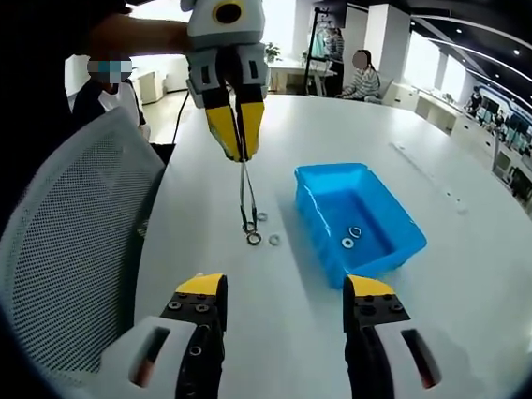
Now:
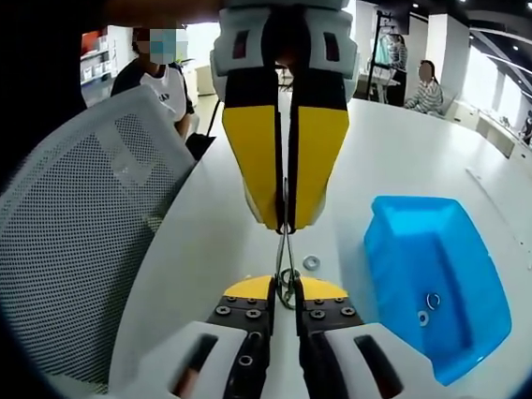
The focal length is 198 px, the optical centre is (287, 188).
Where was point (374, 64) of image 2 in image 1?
[310, 57]
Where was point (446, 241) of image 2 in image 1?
[361, 193]
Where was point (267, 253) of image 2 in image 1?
[232, 215]
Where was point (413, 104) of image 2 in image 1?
[351, 91]
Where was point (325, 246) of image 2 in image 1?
[269, 206]
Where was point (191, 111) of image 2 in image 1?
[143, 122]
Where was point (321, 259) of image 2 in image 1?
[268, 213]
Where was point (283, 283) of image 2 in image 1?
[247, 230]
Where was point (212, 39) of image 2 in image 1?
hidden
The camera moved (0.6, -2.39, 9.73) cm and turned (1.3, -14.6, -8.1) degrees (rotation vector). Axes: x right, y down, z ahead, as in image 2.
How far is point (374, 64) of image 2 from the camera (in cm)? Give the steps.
Match in image 1: (310, 57)
Lens distortion: too large to triangulate
Depth ≈ 145.6 cm
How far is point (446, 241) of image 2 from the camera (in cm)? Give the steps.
Match in image 1: (361, 193)
Lens distortion: too large to triangulate
Depth ≈ 16.9 cm
